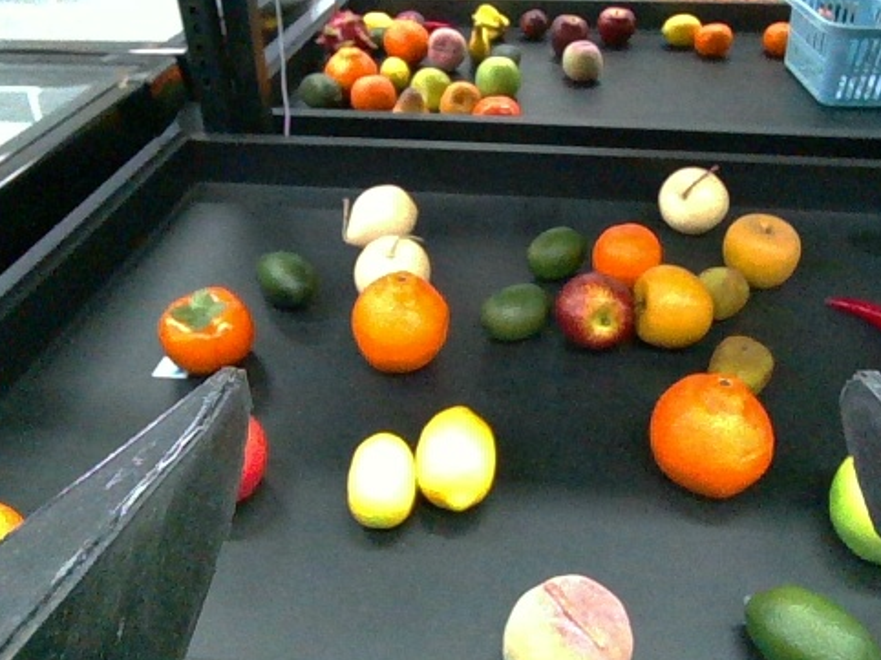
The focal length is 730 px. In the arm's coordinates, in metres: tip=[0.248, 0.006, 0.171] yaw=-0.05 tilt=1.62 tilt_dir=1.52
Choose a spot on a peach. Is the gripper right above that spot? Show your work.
Peach: at (567, 626)
Spot straight below the gripper: below the picture
Error right in the picture ≈ 0.035 m
Error up in the picture ≈ 0.217 m
Picture right, in the arm's axes = (cos(yaw), sin(yaw)) = (cos(-0.05), sin(-0.05)) = (0.999, -0.050)
Picture up, in the arm's axes = (-sin(yaw), cos(yaw)) = (0.050, 0.999)
Move = error right × picture right + error up × picture up = 0.035 × (0.999, -0.050) + 0.217 × (0.050, 0.999) = (0.046, 0.215) m
Target = tip + move = (0.248, 0.006) + (0.046, 0.215) = (0.294, 0.221) m
Distance to move = √(0.046² + 0.215²) = 0.220 m
Lined up (within 0.02 m)? 0.220 ≥ 0.02, so no
